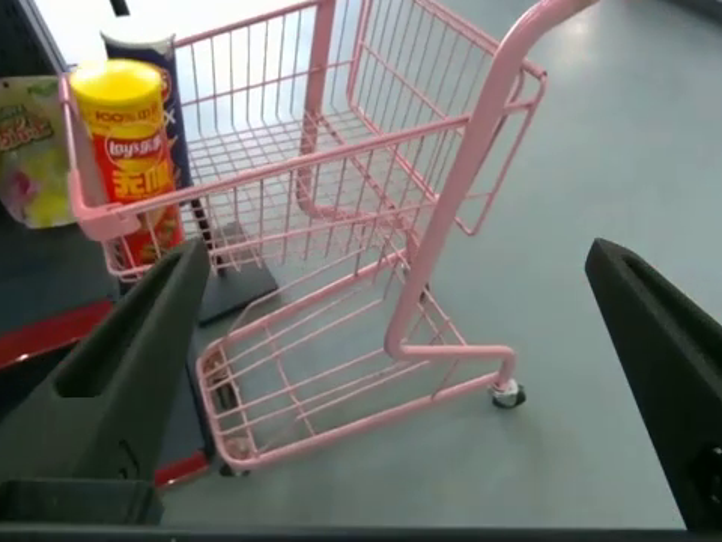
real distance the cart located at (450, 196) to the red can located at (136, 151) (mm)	315
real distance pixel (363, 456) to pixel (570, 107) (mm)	1572
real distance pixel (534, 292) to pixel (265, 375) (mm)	744
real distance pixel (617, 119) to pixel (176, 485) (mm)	1889
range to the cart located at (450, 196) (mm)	543
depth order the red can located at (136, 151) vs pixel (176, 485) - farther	pixel (176, 485)
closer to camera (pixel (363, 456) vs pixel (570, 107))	pixel (363, 456)
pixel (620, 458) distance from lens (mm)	1048
